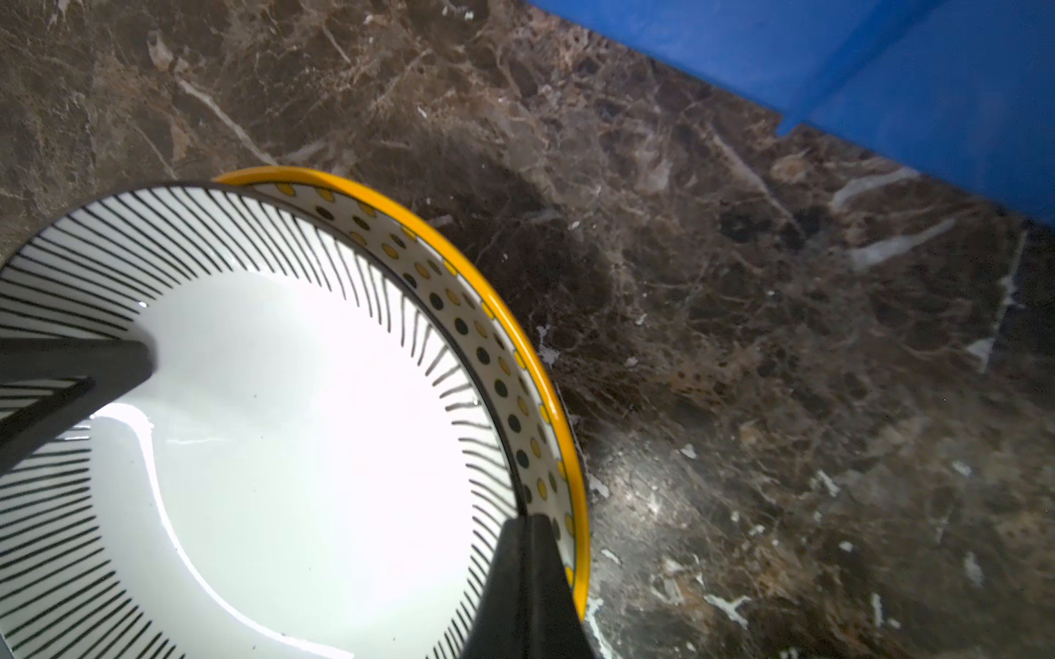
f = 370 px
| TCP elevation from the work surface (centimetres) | 4.4 |
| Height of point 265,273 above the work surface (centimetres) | 3.8 |
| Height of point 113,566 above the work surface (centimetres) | 5.1 |
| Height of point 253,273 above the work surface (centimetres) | 3.8 |
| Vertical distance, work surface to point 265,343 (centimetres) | 3.4 |
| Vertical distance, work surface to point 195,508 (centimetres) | 3.6 |
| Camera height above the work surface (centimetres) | 12.6 |
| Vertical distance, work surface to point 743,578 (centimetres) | 0.0 |
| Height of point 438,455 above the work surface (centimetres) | 3.0 |
